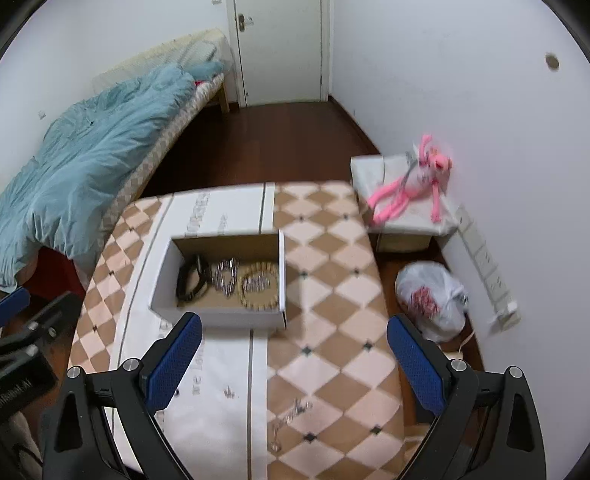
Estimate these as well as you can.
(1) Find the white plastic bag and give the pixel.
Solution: (432, 299)
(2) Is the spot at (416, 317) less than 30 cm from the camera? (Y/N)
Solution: N
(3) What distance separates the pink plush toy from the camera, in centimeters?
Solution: 77.9 cm
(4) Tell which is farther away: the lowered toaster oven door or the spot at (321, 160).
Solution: not in the image
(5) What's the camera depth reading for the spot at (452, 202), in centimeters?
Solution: 70.8 cm
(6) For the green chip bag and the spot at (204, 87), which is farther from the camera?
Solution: green chip bag not visible
